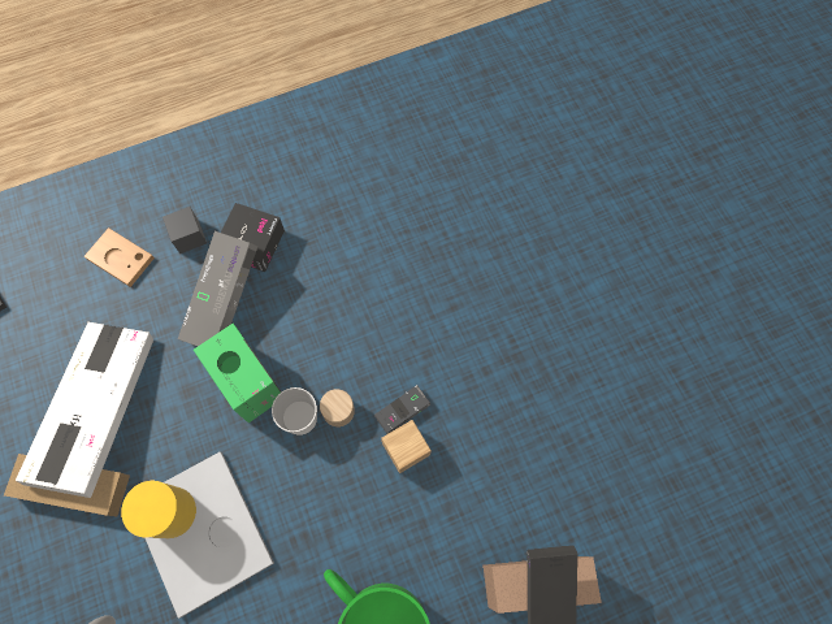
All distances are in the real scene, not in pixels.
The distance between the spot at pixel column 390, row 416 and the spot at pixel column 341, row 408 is 2.2 inches.
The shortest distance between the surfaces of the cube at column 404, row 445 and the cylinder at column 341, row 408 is 1.7 inches.
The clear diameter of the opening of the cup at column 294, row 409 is 1.7 inches.
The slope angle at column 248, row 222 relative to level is 0°.
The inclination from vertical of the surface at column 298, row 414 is 90°.
